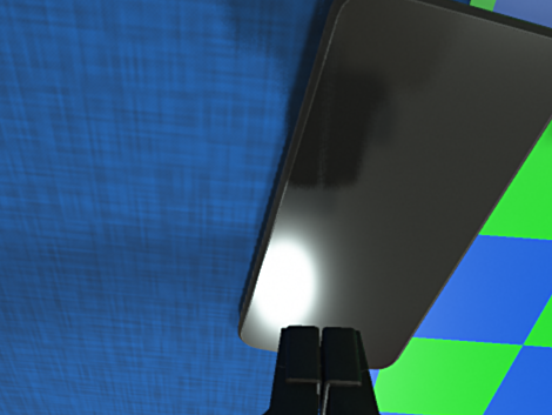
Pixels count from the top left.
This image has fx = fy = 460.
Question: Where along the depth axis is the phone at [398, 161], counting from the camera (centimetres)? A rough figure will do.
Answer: roughly 14 cm

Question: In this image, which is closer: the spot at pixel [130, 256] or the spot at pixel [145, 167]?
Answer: the spot at pixel [145, 167]

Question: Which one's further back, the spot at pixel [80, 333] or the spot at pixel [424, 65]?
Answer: the spot at pixel [80, 333]

